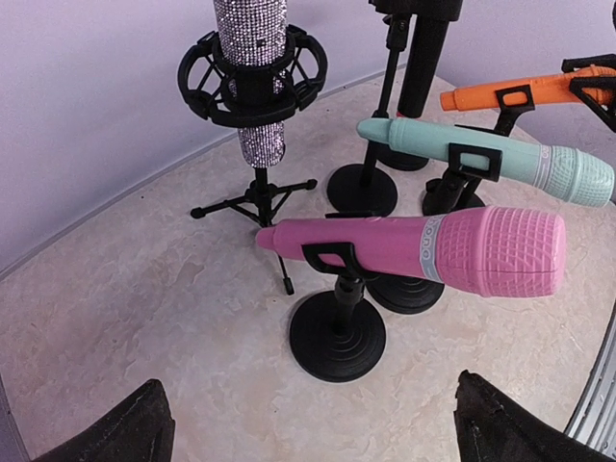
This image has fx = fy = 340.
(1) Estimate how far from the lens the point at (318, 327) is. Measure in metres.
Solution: The point at (318, 327) sits about 0.375 metres away.
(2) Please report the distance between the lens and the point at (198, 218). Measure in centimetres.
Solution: The point at (198, 218) sits about 47.9 centimetres away.
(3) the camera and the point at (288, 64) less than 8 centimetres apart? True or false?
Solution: false
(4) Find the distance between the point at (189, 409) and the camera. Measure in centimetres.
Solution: Close to 32.4 centimetres.
